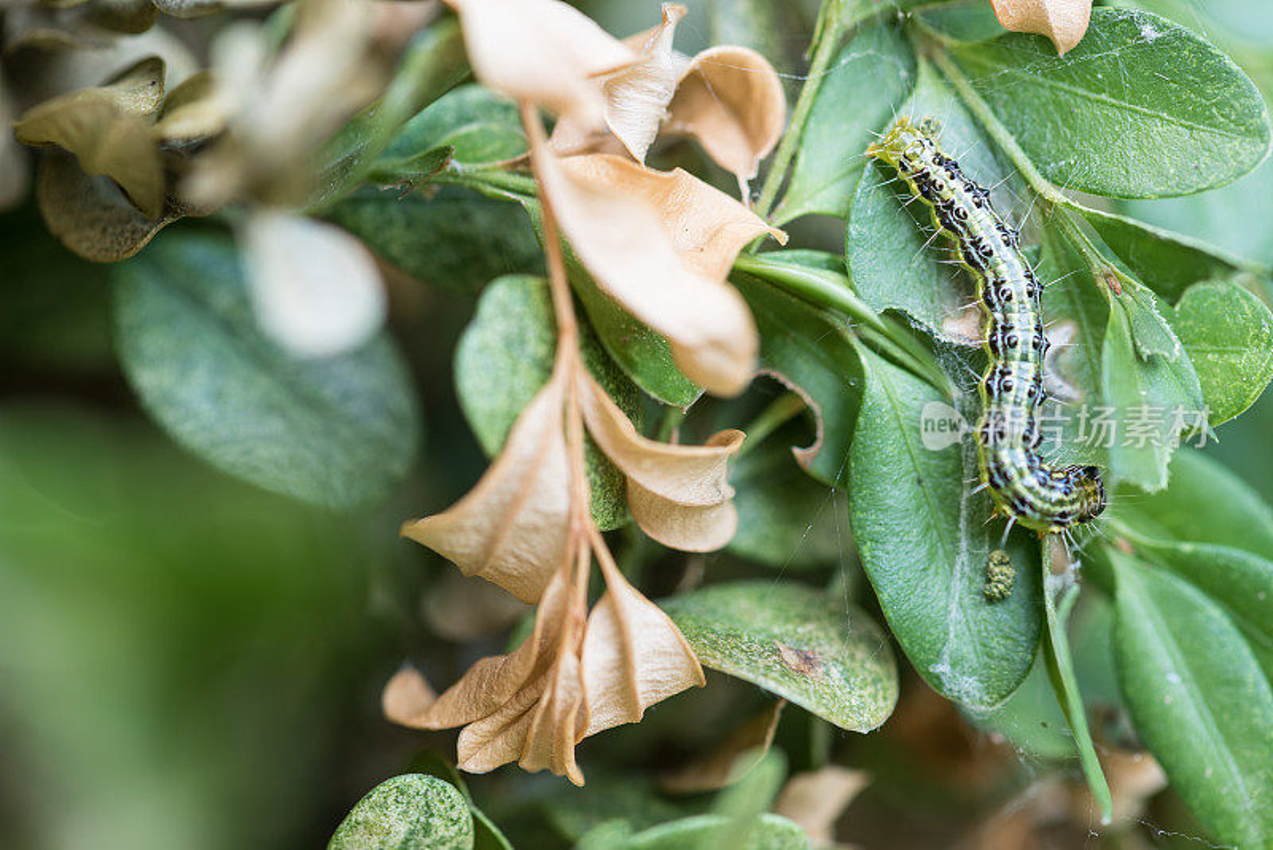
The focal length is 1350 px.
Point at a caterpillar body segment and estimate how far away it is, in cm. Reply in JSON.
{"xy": [1001, 338], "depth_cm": 9.0}
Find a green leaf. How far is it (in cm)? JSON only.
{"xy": [936, 548], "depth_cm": 8.6}
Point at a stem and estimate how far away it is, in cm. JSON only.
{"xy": [564, 330], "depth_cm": 7.2}
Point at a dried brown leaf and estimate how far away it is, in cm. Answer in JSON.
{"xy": [664, 255], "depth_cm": 6.9}
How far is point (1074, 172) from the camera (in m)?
0.09
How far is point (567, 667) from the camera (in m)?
0.07
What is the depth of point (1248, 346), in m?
0.08
